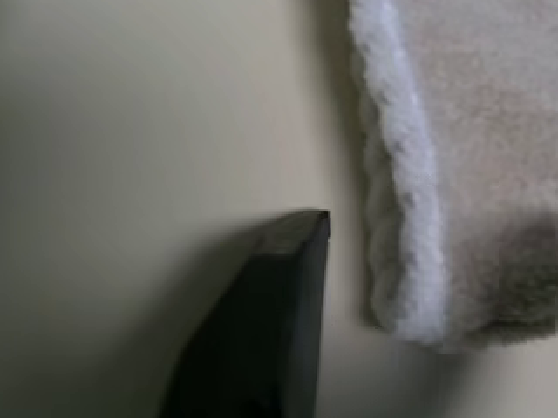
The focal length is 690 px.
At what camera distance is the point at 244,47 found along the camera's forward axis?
134 mm

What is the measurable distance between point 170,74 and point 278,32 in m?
0.024

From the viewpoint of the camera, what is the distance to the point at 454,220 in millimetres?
136

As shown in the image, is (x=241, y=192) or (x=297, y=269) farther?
(x=241, y=192)

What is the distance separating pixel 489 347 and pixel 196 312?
59 mm

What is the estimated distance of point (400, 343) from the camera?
13.3cm

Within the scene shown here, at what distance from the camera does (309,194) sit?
133 millimetres

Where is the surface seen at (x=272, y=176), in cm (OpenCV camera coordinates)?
(-0.1, -0.6, 13.1)

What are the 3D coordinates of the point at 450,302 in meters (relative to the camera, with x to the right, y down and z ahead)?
(0.033, 0.018, 0.131)

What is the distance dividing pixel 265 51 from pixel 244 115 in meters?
0.015

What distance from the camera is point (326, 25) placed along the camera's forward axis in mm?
143

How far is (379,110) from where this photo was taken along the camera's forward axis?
13.3 centimetres

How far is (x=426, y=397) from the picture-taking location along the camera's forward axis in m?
0.133

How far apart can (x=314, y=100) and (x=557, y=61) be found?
0.065 m

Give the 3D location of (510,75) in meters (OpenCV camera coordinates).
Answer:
(0.052, -0.030, 0.150)

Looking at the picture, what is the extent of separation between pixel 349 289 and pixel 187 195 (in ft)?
0.116

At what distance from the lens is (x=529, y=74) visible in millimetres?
153

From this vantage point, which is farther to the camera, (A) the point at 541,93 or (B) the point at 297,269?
(A) the point at 541,93

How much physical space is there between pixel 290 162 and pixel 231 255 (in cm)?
2.1

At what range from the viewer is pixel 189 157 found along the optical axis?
0.417 feet

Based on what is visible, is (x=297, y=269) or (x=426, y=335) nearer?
(x=297, y=269)
